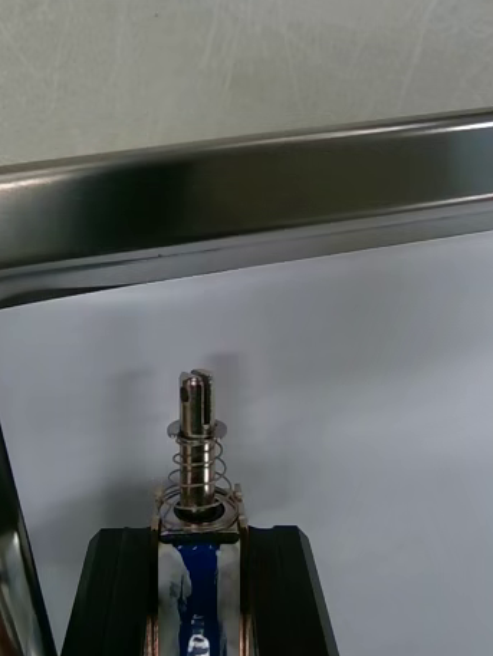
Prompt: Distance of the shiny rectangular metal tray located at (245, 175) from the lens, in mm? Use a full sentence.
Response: The estimated depth of the shiny rectangular metal tray located at (245, 175) from the camera is 67 millimetres.

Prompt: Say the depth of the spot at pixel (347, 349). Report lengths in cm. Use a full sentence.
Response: The spot at pixel (347, 349) is at a depth of 11.1 centimetres.

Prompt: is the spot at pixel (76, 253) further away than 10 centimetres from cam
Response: No

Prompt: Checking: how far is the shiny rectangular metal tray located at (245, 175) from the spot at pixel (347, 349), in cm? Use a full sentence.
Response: The straight-line distance between the shiny rectangular metal tray located at (245, 175) and the spot at pixel (347, 349) is 5.3 centimetres.

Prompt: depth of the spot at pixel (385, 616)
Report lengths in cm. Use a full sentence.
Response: The z-distance from the camera to the spot at pixel (385, 616) is 13.6 centimetres.

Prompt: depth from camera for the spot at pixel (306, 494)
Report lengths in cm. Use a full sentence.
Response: The estimated depth of the spot at pixel (306, 494) from the camera is 11.9 centimetres.

